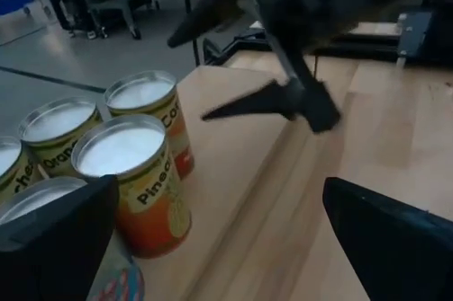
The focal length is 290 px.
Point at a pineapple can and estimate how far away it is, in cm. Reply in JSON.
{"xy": [137, 172], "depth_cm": 18.6}
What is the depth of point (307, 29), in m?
0.206
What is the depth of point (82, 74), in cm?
278.0
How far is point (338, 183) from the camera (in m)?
0.100
